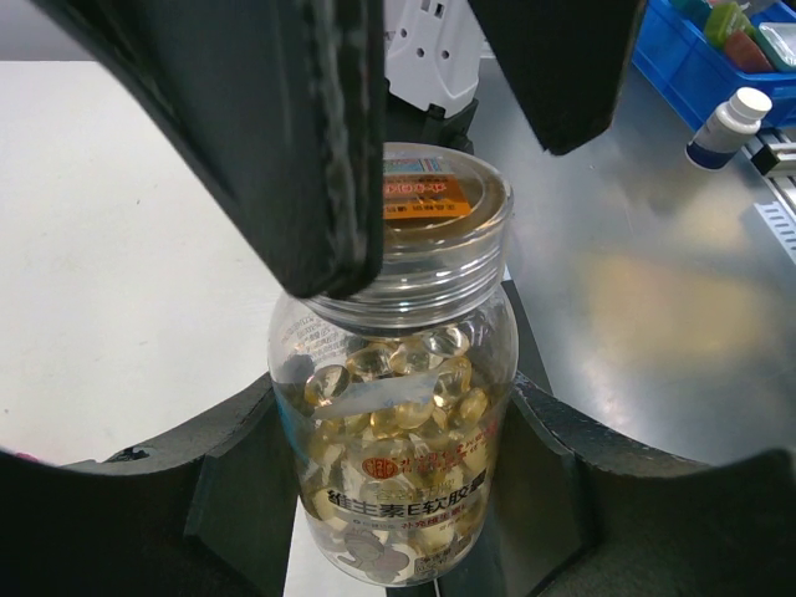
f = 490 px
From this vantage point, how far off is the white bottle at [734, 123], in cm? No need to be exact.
The white bottle at [734, 123] appears at a camera distance of 55 centimeters.
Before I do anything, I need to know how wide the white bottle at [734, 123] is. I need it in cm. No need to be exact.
The width of the white bottle at [734, 123] is 5 centimeters.
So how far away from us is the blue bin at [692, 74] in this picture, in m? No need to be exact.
The z-distance from the camera to the blue bin at [692, 74] is 0.61 meters.
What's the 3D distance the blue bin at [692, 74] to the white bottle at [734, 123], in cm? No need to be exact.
Measured point to point, the blue bin at [692, 74] and the white bottle at [734, 123] are 11 centimeters apart.
